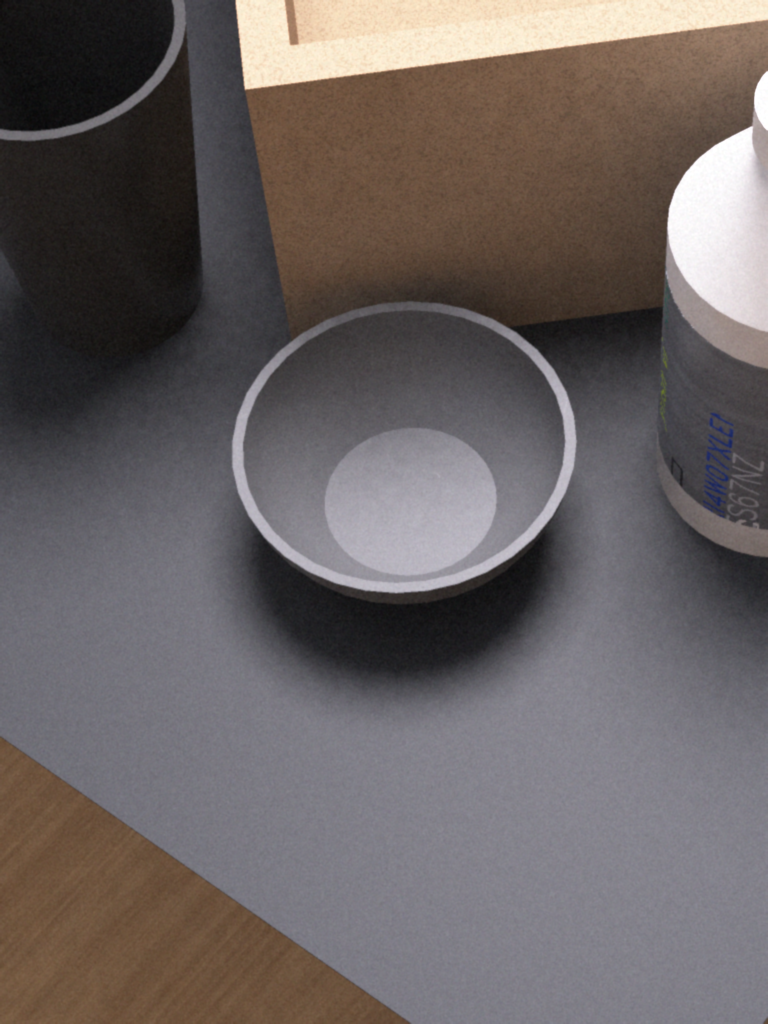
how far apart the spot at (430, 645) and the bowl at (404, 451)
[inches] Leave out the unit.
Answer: 2.4
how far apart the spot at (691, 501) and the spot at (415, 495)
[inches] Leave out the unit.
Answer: 3.1
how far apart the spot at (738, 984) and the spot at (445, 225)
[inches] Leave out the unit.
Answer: 8.8
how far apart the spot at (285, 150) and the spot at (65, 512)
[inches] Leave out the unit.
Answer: 5.1
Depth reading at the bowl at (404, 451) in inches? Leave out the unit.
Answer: 26.6
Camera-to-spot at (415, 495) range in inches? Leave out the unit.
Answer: 26.3
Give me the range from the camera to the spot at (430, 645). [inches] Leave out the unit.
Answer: 25.5
